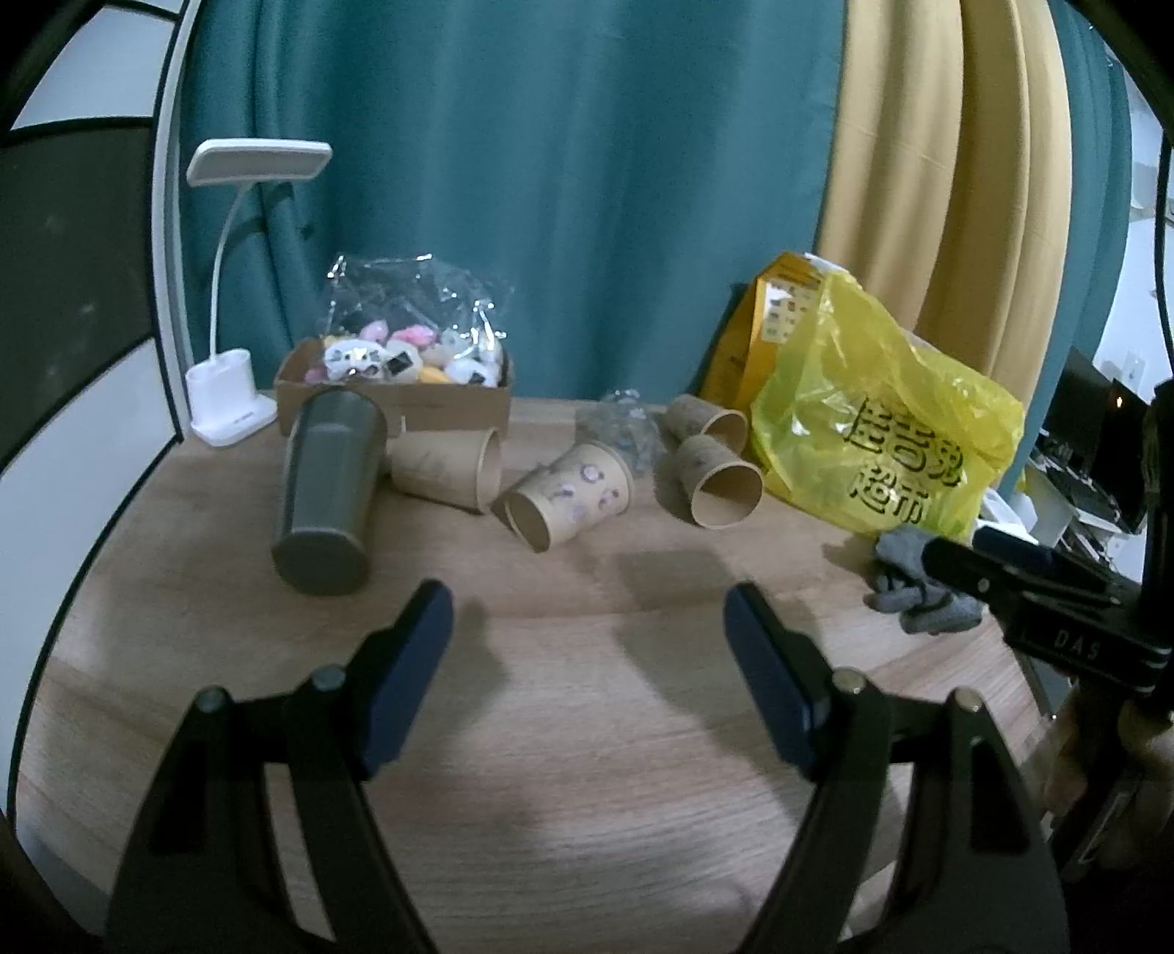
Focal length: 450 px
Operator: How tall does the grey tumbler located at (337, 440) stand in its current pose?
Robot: The grey tumbler located at (337, 440) rises 3 inches from the table.
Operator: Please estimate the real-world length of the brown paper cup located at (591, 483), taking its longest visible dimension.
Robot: Along its longest axis, the brown paper cup located at (591, 483) measures 4 inches.
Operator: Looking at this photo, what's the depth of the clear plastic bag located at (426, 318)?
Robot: From the viewpoint of this photo, the clear plastic bag located at (426, 318) is 17 inches away.
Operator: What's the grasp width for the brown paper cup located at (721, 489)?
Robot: To fit around the brown paper cup located at (721, 489), the fingers should spread 3 inches.
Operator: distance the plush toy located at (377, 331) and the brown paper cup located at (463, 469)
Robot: The estimated distance from the brown paper cup located at (463, 469) to the plush toy located at (377, 331) is 8 inches.
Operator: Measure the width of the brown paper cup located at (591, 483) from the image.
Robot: From the image, the width of the brown paper cup located at (591, 483) is estimated at 2 inches.
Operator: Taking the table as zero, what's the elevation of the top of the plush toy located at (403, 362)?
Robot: Measured up from the table, the highest point of the plush toy located at (403, 362) is at 4 inches.
